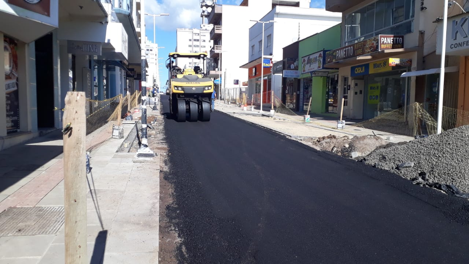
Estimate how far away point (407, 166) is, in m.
8.20
